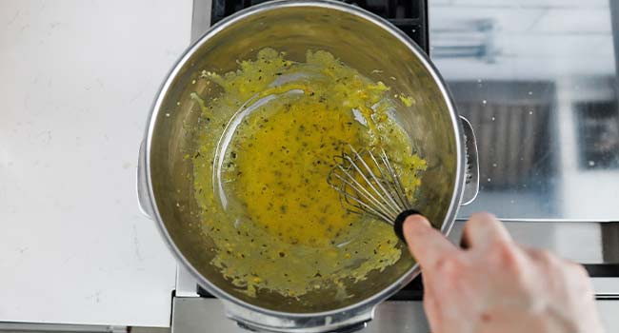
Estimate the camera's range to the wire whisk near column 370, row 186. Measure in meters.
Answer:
0.672 m
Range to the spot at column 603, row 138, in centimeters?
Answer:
74.3 cm
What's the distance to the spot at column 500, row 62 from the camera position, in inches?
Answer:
29.8 in
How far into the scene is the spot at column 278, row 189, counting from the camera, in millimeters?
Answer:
705 mm
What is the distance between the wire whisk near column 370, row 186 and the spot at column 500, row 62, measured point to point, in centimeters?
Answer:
20.6 cm
